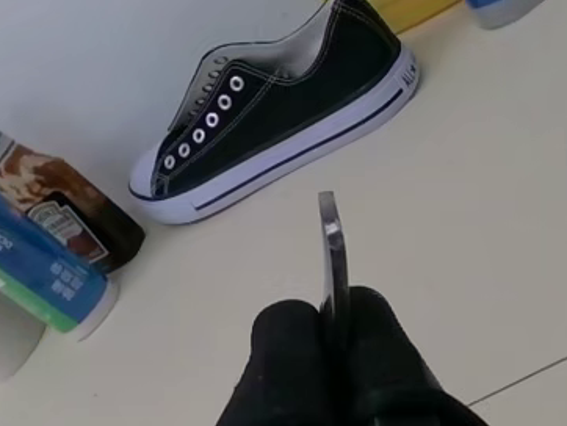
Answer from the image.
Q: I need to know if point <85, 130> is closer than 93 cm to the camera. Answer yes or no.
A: Yes
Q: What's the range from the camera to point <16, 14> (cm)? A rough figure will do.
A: About 54 cm from the camera.
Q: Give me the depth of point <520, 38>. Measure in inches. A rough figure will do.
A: Around 15 in.
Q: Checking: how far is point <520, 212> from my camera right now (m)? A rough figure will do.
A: I'd estimate 0.28 m.
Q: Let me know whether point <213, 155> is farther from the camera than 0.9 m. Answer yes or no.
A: No
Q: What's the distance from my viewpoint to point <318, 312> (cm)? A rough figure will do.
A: The depth is 9 cm.
